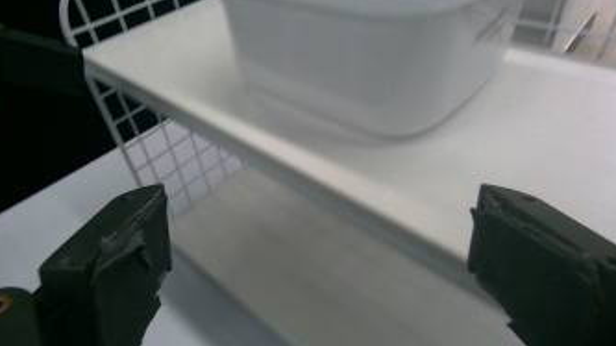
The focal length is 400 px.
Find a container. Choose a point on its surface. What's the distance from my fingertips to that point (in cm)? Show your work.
Where the fingertips would meet: at (317, 208), depth ≈ 11.2 cm
Container: at (372, 41), depth ≈ 14.0 cm
Ahead = object depth − fingertip depth = 14.0 − 11.2 = 2.8 cm
Right of the fingertips ≈ 2.1 cm
Down from the fingertips ≈ -5.7 cm
Total distance = √(ahead² + right² + down²) = √(2.8² + 2.1² + (-5.7)²) = 6.7 cm
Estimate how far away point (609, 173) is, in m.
0.15
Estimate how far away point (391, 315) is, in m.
0.31
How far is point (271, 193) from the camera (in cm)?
42.7
